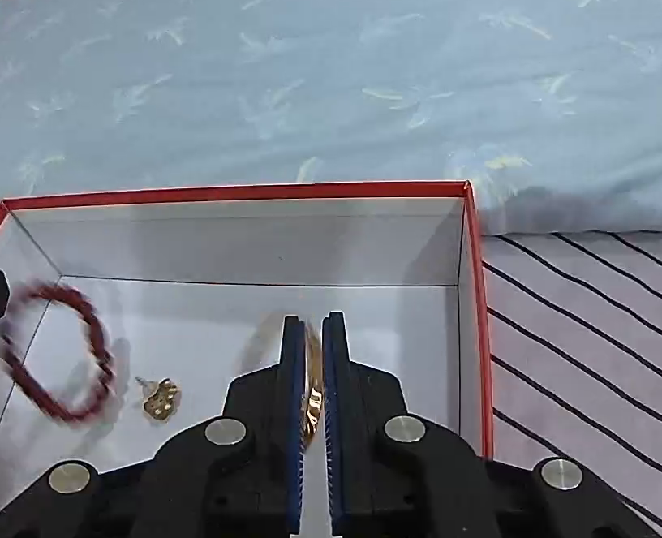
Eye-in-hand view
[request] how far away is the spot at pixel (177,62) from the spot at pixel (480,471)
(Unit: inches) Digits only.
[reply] 13.2
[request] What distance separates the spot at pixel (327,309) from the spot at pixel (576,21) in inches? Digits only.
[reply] 10.4
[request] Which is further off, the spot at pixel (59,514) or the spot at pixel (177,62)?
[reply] spot at pixel (177,62)
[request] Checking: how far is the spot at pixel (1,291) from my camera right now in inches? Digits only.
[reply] 5.3
